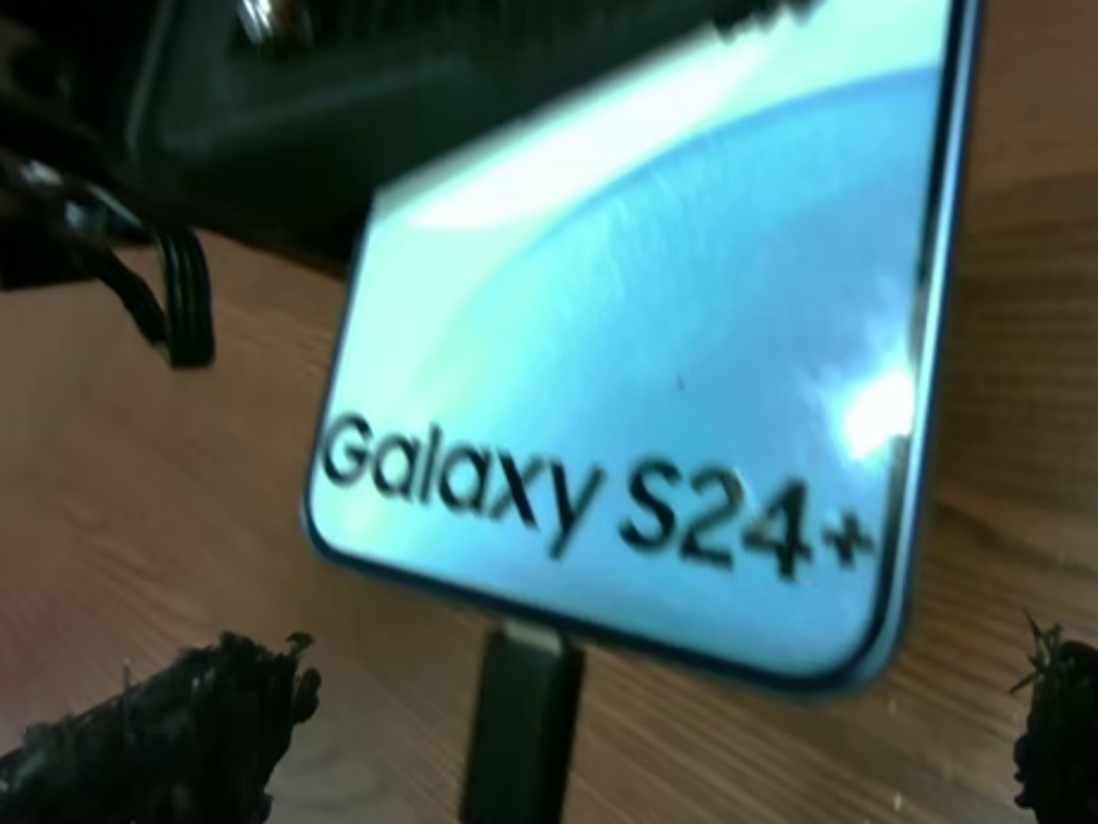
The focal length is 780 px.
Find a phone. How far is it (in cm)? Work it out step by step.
Position in the image: (622, 448)
Endpoints: (603, 639), (663, 51)
Span in the image = sqrt((663 - 603)^2 + (639 - 51)^2) = 591 px
Real span ≈ 6.2 cm
Depth = focal length * real span / span in the image = 780 * 6.2 / 591 = 8.2 cm
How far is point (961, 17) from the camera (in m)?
0.072
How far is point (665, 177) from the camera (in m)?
0.082
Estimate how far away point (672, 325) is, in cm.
7.8
